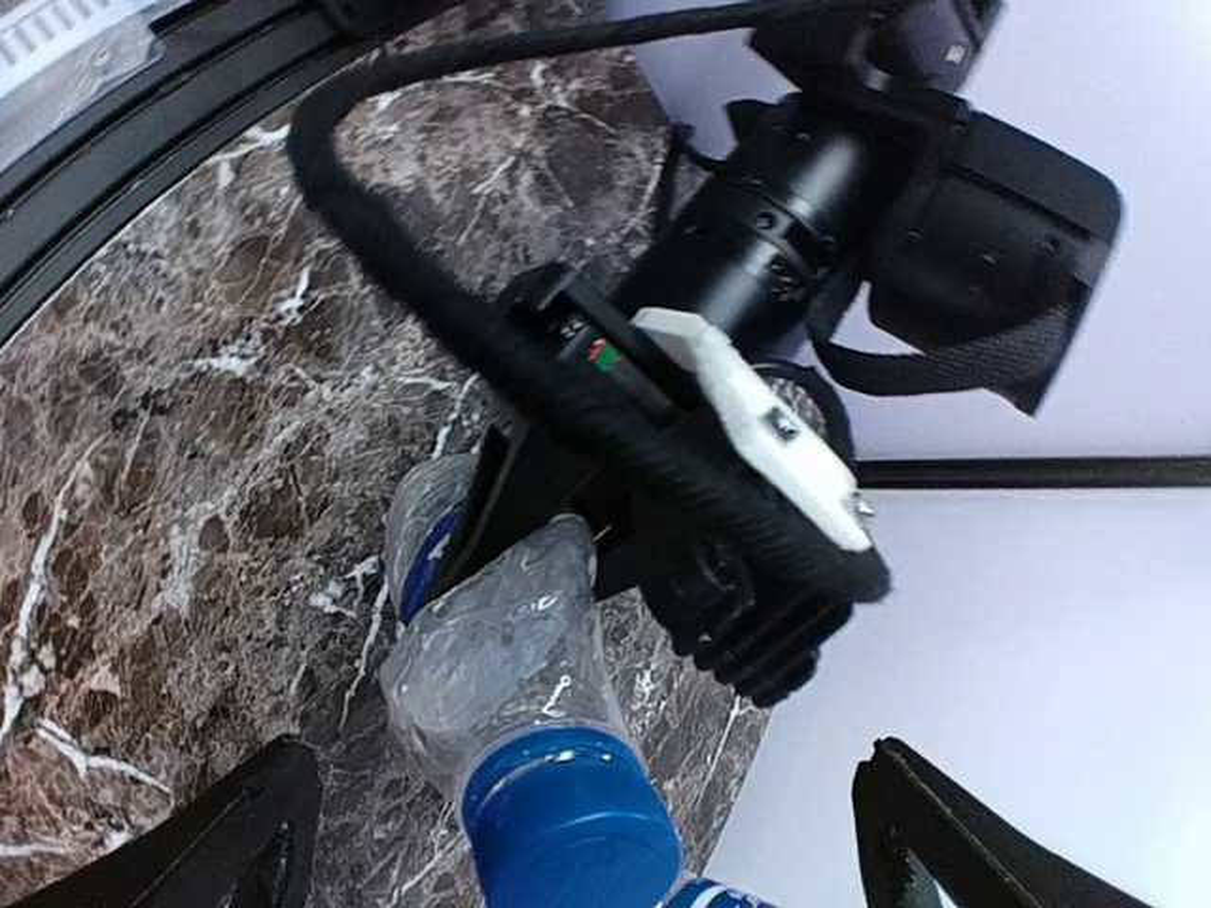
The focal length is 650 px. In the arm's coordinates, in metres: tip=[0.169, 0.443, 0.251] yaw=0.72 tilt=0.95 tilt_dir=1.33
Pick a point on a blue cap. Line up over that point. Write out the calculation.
Blue cap: at (564, 818)
Going straight down, the gripper lands at: (589, 784)
Gap right in the picture ~ -0.014 m
Gap up in the picture ~ 0.003 m
Picture right, in the arm's axes = (cos(yaw), sin(yaw)) = (cos(0.72), sin(0.72)) = (0.752, 0.659)
Picture up, in the arm's axes = (-sin(yaw), cos(yaw)) = (-0.659, 0.752)
Move = gap right * picture right + gap up * picture up = -0.014 * (0.752, 0.659) + 0.003 * (-0.659, 0.752) = (-0.013, -0.007) m
Target = tip + move = (0.169, 0.443) + (-0.013, -0.007) = (0.156, 0.436) m
Length of the move = sqrt((-0.013)**2 + (-0.007)**2) = 0.015 m
Lined up before the move (within 0.02 m)? 0.015 < 0.02, so yes
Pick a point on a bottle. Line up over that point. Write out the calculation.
Bottle: at (526, 610)
Going straight down, the gripper lands at: (589, 784)
Gap right in the picture ~ 0.023 m (measured parallel to the ground, though from here the point appears left of the landing spot)
Gap up in the picture ~ 0.021 m
Picture right, in the arm's axes = (cos(yaw), sin(yaw)) = (cos(0.72), sin(0.72)) = (0.752, 0.659)
Picture up, in the arm's axes = (-sin(yaw), cos(yaw)) = (-0.659, 0.752)
Move = gap right * picture right + gap up * picture up = 0.023 * (0.752, 0.659) + 0.021 * (-0.659, 0.752) = (0.003, 0.031) m
Target = tip + move = (0.169, 0.443) + (0.003, 0.031) = (0.172, 0.474) m
Length of the move = sqrt(0.003**2 + 0.031**2) = 0.031 m
Lined up before the move (within 0.02 m)? 0.031 >= 0.02, so no
